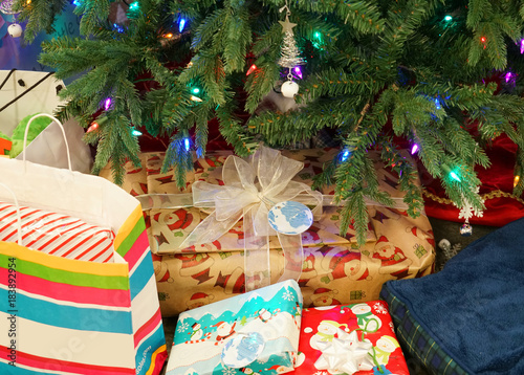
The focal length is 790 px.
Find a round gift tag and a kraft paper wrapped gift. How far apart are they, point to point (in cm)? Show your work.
Round gift tag: at (290, 218), depth ≈ 130.3 cm
Kraft paper wrapped gift: at (320, 240), depth ≈ 131.5 cm
Difference across the image ≈ 6.2 cm
Depth difference = 131.5 - 130.3 = 1.2 cm
Total distance = √(difference across the image² + depth difference²) = √(6.2² + 1.2²) = 6.3 cm
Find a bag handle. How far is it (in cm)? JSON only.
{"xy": [63, 133], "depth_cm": 119.3}
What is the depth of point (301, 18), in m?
1.178
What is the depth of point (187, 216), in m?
1.354
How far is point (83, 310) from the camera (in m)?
1.107
